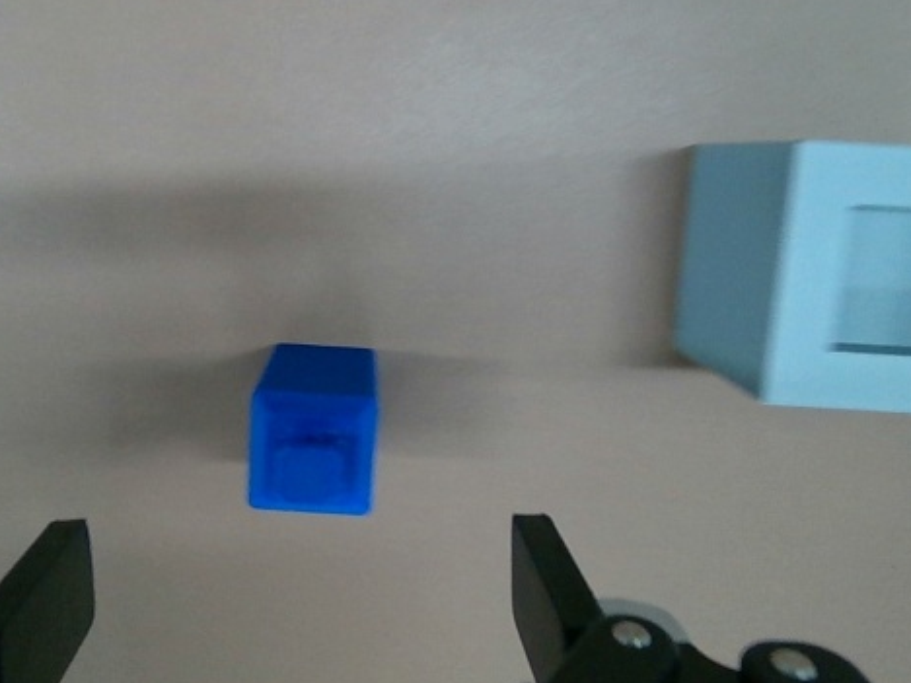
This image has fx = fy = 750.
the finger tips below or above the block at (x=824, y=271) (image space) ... below
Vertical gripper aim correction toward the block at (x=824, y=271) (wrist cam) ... up
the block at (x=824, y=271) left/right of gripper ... right
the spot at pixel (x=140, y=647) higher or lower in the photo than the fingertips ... lower
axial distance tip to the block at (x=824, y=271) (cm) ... 10.2
